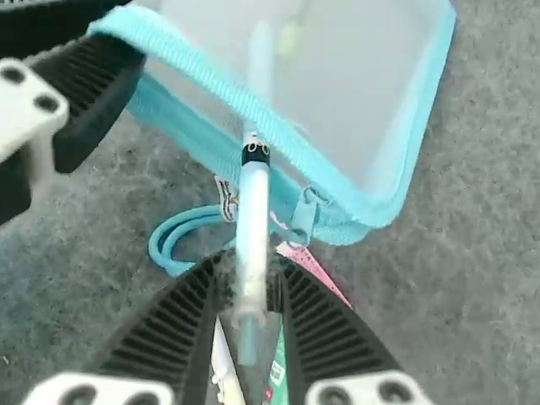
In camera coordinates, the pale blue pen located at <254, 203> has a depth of 13 centimetres.
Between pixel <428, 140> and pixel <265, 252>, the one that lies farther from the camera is pixel <428, 140>.
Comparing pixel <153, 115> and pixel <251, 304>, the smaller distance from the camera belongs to pixel <251, 304>.
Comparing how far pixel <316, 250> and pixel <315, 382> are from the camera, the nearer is pixel <315, 382>.
